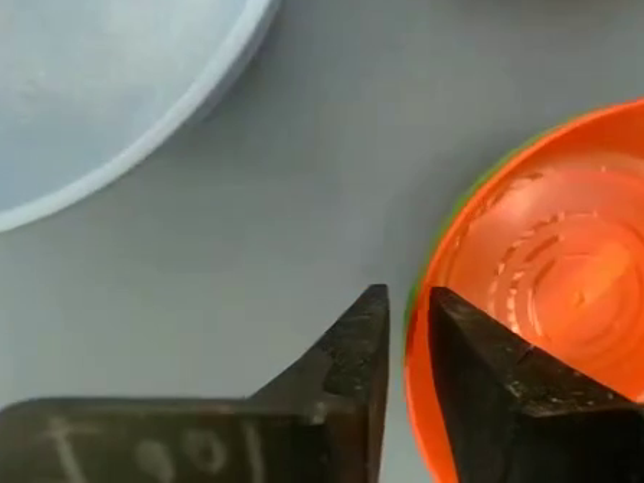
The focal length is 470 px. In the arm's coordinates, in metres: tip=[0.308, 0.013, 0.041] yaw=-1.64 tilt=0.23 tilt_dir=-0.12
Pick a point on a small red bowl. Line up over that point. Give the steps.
Small red bowl: pixel (607, 276)
Going straight down, the gripper lands at: (394, 269)
Gap right in the image ~ 0.062 m
Gap up in the image ~ 0.000 m
Image right, in the arm's axes = (cos(yaw), sin(yaw)) = (cos(-1.64), sin(-1.64)) = (-0.069, -0.998)
Image up, in the arm's axes = (-sin(yaw), cos(yaw)) = (0.998, -0.069)
Move = gap right * image right + gap up * image up = 0.062 * (-0.069, -0.998) + 0.000 * (0.998, -0.069) = (-0.004, -0.062) m
Target = tip + move = (0.308, 0.013) + (-0.004, -0.062) = (0.304, -0.049) m
Distance to move = sqrt((-0.004)**2 + (-0.062)**2) = 0.062 m
Lined up to begin with (within 0.02 m)? 0.062 >= 0.02, so no
